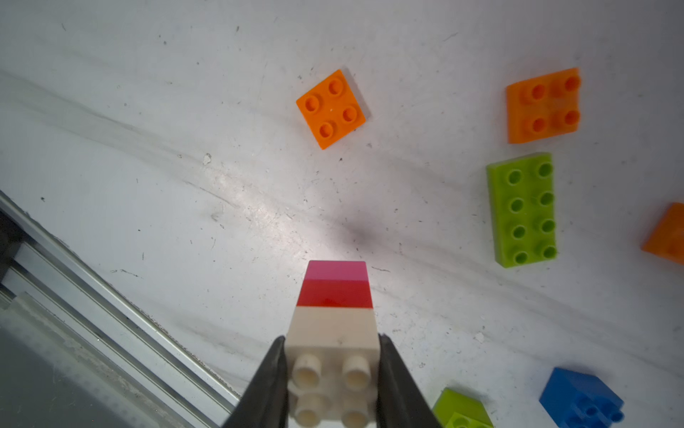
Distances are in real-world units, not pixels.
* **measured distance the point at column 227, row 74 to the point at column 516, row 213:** 20 centimeters
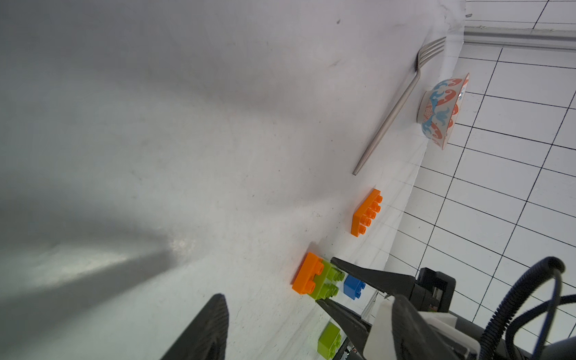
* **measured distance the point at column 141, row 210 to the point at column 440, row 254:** 76 centimeters
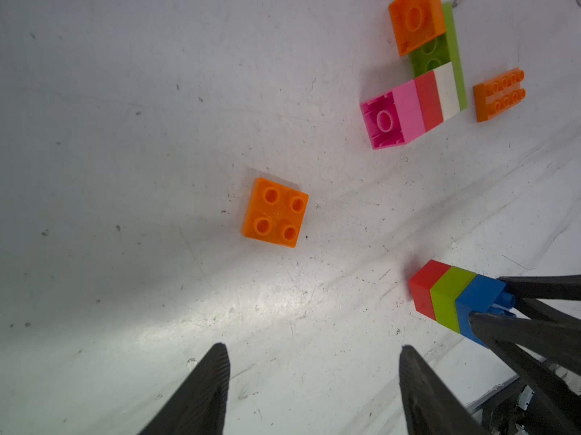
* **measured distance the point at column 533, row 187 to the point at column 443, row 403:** 34 centimeters
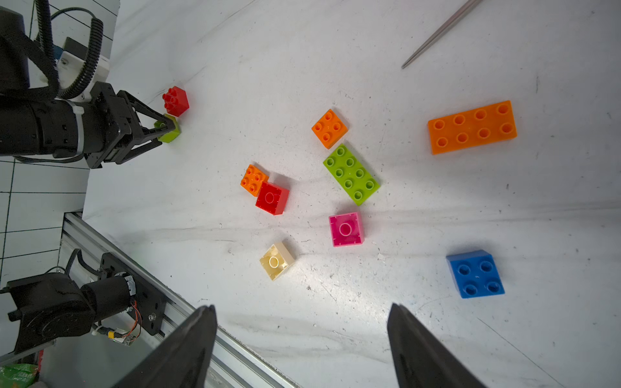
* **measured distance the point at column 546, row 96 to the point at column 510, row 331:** 19 centimeters
